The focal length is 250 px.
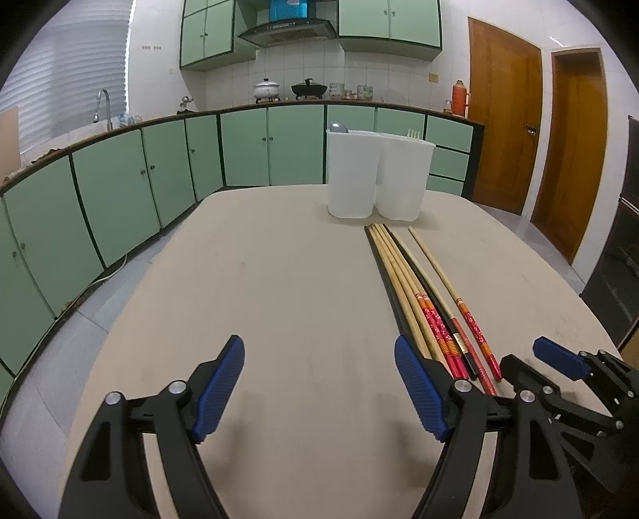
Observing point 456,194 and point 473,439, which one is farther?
point 456,194

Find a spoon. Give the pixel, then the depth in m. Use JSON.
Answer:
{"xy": [338, 127], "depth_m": 0.318}

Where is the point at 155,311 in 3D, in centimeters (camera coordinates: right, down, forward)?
(-15.0, 3.6, 18.7)

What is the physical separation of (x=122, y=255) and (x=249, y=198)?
47.85 inches

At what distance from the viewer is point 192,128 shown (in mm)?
1411

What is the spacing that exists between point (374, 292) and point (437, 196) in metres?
0.363

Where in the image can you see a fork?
(413, 133)

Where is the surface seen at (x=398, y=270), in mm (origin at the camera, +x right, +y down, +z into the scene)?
(79, -1, 236)

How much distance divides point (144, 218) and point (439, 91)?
252.4 cm

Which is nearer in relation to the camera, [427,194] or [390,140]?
[390,140]

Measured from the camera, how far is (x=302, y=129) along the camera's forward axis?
5.322 feet

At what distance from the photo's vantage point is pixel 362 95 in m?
1.452

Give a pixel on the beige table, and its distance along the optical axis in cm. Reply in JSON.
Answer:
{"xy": [279, 288], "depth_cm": 21.9}

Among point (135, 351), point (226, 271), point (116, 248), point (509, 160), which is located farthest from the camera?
point (509, 160)

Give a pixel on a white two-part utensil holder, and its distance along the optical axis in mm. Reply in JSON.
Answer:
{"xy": [382, 177], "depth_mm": 310}

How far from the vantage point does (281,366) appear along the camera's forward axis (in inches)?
6.04

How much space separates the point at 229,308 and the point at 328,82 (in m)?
2.362

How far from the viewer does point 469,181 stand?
152.4 centimetres

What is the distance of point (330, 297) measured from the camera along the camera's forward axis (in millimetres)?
210

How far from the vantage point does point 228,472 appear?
0.092m

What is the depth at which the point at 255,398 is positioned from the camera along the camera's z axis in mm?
133
